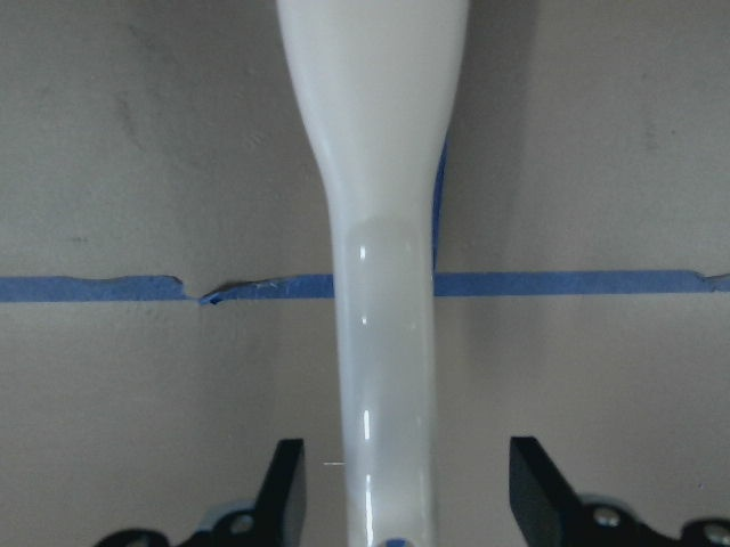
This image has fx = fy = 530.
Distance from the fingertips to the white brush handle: 11.5 cm.
